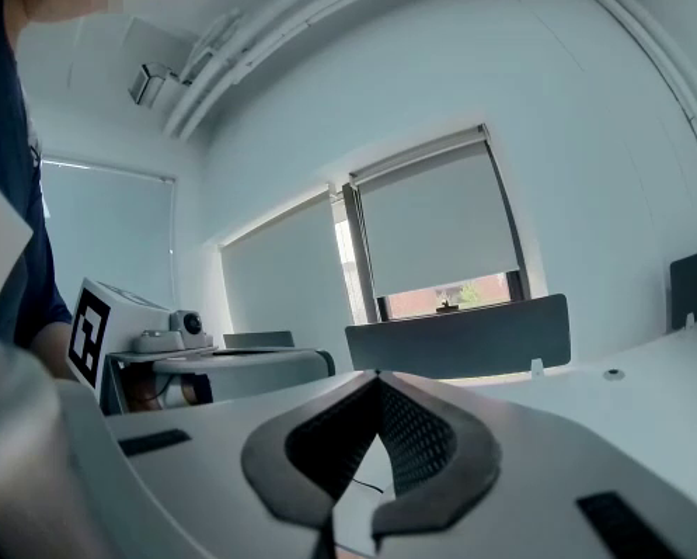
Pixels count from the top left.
depth of the spot at pixel <331, 263> (inches) ... 46.2
viewer distance to the spot at pixel <556, 353> (inches) ... 17.8
the spot at pixel <445, 249> vs the spot at pixel <377, 225> nearer ... spot at pixel <445, 249>
farther from lens, the spot at pixel <543, 325> or the spot at pixel <283, 106> ... spot at pixel <283, 106>
estimated depth of the spot at pixel <530, 365> (inches) ... 19.7
estimated 3D distance, the spot at pixel <445, 249> to the spot at pixel <556, 353> (inches) ... 23.9
